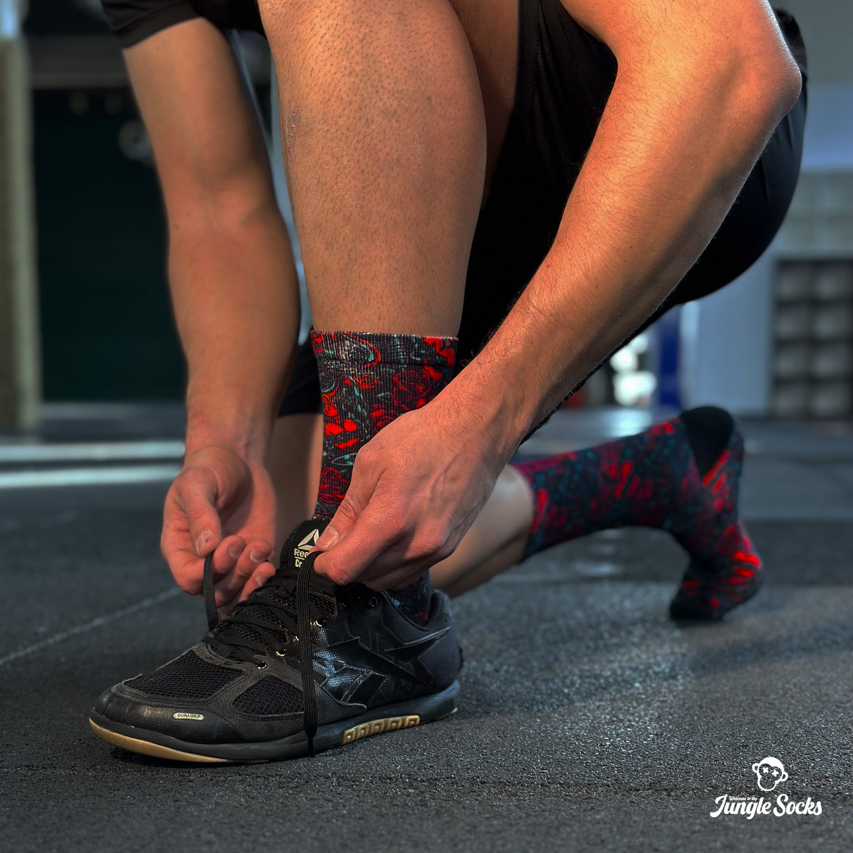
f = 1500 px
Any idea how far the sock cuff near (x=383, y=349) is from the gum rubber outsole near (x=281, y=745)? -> The 3D distance between the sock cuff near (x=383, y=349) and the gum rubber outsole near (x=281, y=745) comes to 0.290 m.
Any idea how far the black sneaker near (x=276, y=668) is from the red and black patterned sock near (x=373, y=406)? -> The 3D distance between the black sneaker near (x=276, y=668) and the red and black patterned sock near (x=373, y=406) comes to 0.201 m.
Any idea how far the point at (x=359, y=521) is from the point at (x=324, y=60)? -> The 3D distance between the point at (x=359, y=521) and the point at (x=324, y=60) comes to 0.342 m.
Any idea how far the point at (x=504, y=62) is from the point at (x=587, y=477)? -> The 3D distance between the point at (x=504, y=62) and the point at (x=587, y=477) comes to 0.416 m.
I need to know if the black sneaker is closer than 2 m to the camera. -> Yes.
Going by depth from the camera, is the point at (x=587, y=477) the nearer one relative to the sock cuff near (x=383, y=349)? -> No.
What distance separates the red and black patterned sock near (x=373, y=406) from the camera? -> The red and black patterned sock near (x=373, y=406) has a depth from the camera of 1.097 m.
